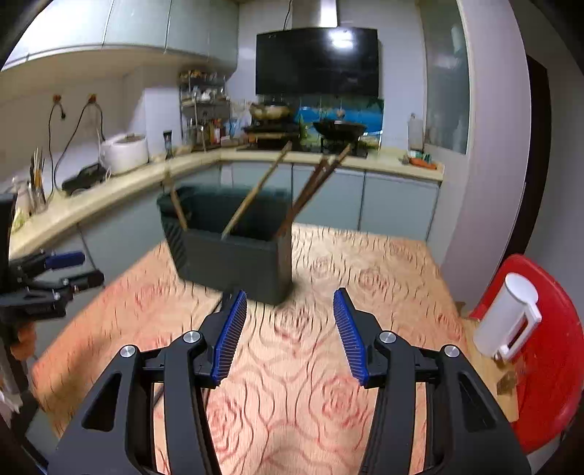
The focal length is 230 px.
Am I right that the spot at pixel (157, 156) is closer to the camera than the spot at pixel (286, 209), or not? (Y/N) N
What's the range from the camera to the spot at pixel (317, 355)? 25.9 centimetres
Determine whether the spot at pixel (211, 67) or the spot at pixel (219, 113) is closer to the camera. The spot at pixel (211, 67)
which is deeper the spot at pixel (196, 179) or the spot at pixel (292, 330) The spot at pixel (196, 179)
